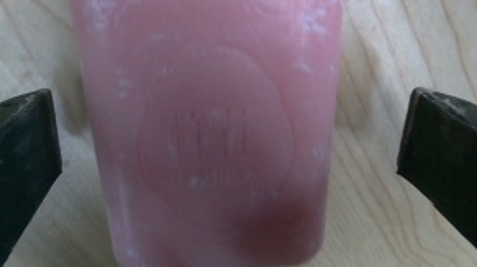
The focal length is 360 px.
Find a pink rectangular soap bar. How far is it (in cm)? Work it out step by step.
Pixel: (210, 108)
Edges: (91, 114), (335, 101)
Apparent span = √((335 - 91)² + (114 - 101)²) = 244 px
True span ≈ 4.7 cm
Distance = focal length · true span / apparent span = 360 · 4.7 / 244 = 6.9 cm
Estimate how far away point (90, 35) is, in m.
0.063
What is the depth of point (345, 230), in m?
0.119
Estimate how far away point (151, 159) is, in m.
0.071
